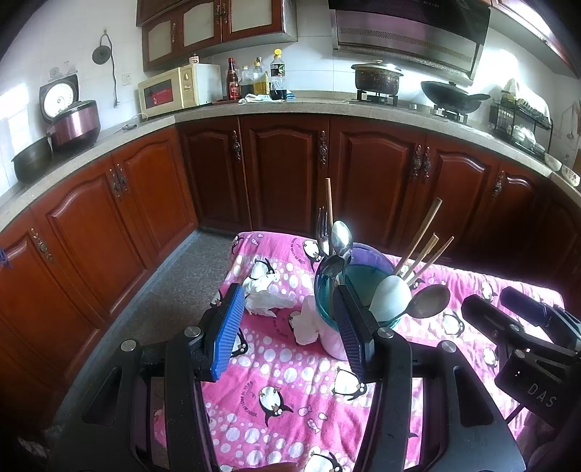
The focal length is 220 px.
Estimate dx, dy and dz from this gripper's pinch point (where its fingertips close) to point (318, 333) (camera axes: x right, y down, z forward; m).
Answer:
(0.047, 0.108, 0.181)

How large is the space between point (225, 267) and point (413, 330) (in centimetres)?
104.9

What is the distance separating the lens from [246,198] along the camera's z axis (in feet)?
3.78

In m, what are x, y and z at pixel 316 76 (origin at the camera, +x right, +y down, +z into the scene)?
(0.184, -1.005, 1.125)

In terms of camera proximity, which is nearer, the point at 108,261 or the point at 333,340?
the point at 333,340

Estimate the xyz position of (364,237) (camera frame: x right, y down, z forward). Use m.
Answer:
(0.389, 0.001, 1.086)

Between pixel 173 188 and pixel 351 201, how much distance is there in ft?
3.07

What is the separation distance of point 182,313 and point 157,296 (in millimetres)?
212

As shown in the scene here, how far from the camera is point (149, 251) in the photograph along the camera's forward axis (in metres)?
1.01

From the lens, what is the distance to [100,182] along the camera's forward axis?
2.144 feet

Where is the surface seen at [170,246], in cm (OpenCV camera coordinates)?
(-67.9, 5.4, 117.5)

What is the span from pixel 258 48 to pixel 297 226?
1.22 metres

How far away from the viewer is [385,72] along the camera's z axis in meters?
0.71

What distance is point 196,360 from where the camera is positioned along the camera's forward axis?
0.219 ft

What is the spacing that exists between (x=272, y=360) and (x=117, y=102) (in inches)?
66.43

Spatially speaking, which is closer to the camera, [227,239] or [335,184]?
[335,184]

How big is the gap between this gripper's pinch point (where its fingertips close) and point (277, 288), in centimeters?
25.8

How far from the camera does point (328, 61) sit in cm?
103.9

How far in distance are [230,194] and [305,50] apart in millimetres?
1027

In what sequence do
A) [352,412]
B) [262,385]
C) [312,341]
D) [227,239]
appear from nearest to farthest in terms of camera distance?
[352,412] < [262,385] < [312,341] < [227,239]

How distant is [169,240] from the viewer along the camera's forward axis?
115.6 centimetres

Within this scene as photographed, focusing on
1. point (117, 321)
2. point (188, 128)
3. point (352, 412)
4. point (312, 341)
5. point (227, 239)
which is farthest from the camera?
point (227, 239)

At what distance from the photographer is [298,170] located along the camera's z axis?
3.205 ft

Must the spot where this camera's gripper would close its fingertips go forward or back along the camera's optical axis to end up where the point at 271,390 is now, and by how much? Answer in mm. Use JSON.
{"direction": "forward", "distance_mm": 131}

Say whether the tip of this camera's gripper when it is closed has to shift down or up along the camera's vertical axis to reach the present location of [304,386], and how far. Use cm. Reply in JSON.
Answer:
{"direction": "down", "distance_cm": 17.7}

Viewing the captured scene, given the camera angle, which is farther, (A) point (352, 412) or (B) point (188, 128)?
(B) point (188, 128)

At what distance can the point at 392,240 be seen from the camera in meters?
1.04
